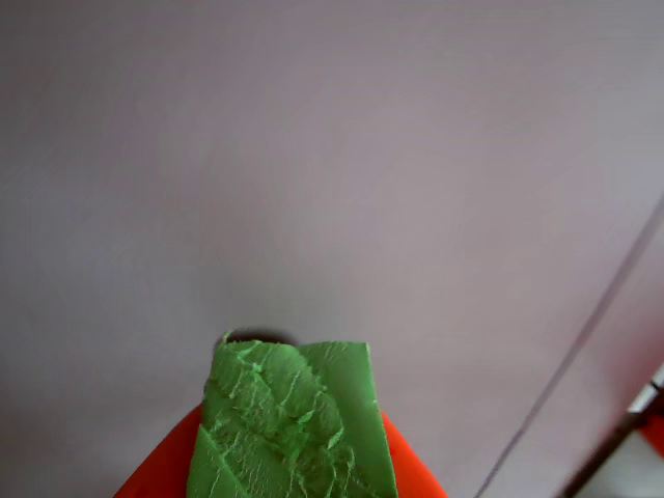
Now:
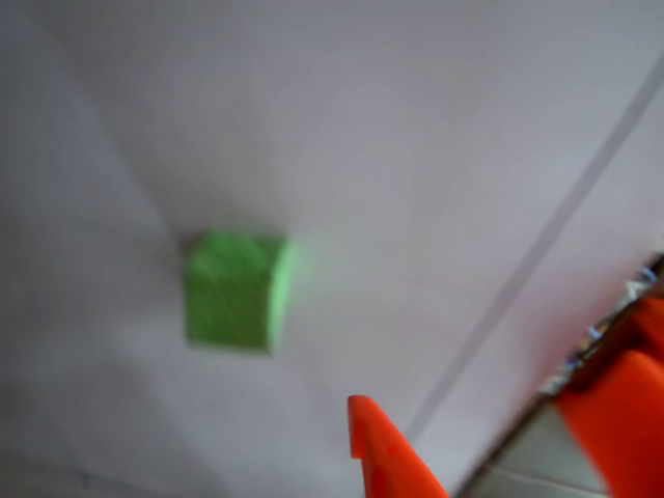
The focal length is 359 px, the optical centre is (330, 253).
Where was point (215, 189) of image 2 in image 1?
[200, 248]
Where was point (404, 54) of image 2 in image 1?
[462, 19]
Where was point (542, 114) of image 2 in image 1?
[649, 87]
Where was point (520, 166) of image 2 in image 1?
[622, 160]
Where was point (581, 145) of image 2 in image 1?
out of view
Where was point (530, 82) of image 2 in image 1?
[635, 45]
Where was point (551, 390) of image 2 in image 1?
[638, 411]
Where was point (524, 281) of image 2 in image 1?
[620, 302]
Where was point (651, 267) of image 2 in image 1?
out of view
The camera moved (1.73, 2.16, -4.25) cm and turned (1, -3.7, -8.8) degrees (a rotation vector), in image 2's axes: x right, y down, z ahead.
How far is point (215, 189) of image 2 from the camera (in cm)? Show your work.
In image 1: (200, 248)
Lens distortion: small
Without the rotation = (200, 248) rotated by (-1, 3.7, 8.8) degrees = (227, 237)
Disparity in y = 237 - 189 = 48 px
Pixels from centre = 237 - 253 = -16 px
Depth = (focal length * move down - pixels from centre * move ahead) / disparity = (359 * 2.16 - (-16) * (-4.25)) / 48 = (775.44 - 68) / 48 = 707.44 / 48 = 14.7 cm
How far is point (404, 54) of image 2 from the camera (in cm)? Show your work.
In image 1: (462, 19)
Lens distortion: small
Without the rotation = (462, 19) rotated by (-1, 3.7, 8.8) degrees = (522, 46)
Disparity in x = 522 - 404 = 118 px
Pixels from centre = 522 - 330 = 192 px
Depth = (focal length * move right - pixels from centre * move ahead) / disparity = (359 * 1.73 - 192 * (-4.25)) / 118 = (621.07 - (-816)) / 118 = 1437.07 / 118 = 12.2 cm
